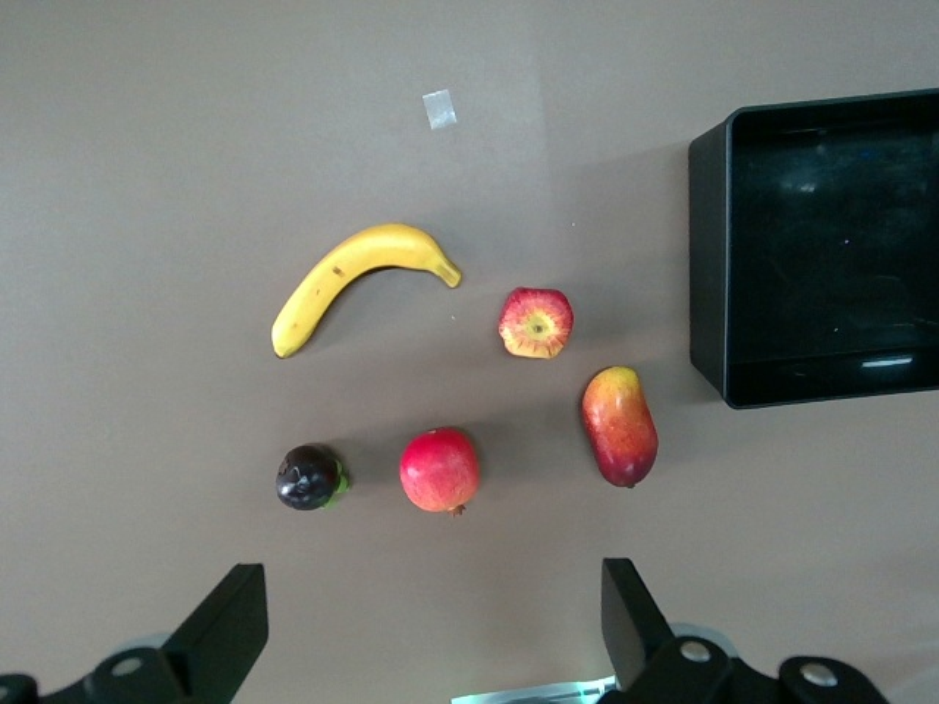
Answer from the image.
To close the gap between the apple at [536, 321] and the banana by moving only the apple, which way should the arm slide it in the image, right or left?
Left.
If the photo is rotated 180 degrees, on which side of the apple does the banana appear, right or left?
Right.
